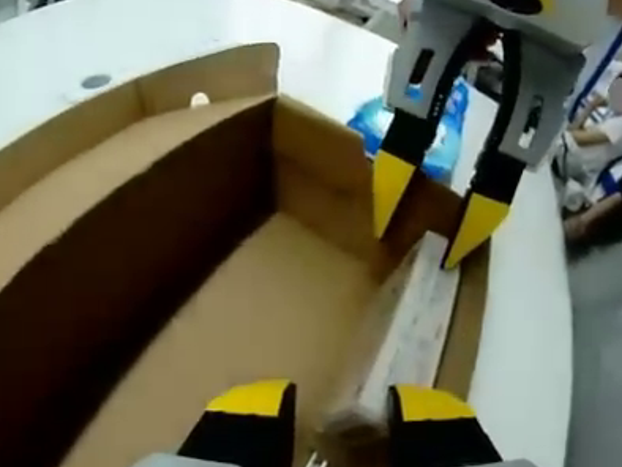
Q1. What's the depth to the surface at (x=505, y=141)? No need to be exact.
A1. 0.13 m

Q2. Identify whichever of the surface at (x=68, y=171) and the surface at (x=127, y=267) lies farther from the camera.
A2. the surface at (x=68, y=171)

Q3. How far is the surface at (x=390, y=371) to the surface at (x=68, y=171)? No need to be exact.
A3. 0.23 m

